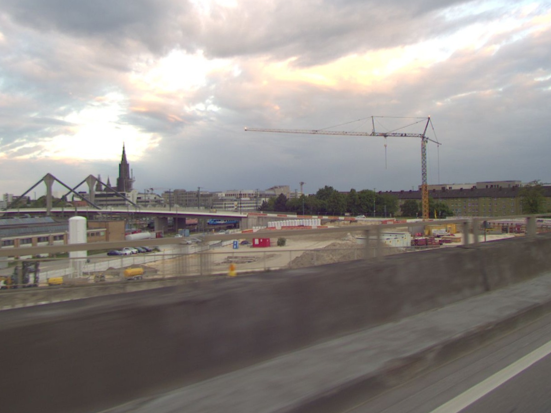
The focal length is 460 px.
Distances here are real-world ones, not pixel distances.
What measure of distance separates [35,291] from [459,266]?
59.8m

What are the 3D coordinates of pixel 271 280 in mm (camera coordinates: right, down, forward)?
(-208, 3113, 20279)

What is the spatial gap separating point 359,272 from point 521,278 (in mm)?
17799

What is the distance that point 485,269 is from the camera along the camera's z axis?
21.3ft

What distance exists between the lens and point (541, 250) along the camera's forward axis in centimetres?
796

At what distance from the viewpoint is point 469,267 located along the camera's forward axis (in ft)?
20.4

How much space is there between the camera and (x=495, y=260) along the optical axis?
6.76 metres

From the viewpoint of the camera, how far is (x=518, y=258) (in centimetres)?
726

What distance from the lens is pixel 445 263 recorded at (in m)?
5.80

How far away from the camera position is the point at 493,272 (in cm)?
663

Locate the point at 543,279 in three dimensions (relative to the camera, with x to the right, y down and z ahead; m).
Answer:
(4.18, 1.08, 7.49)

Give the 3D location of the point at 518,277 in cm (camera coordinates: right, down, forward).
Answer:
(364, 103, 717)

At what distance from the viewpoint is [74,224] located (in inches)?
2513

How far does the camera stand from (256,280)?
64.6 ft

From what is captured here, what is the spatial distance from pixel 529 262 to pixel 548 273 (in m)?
0.67
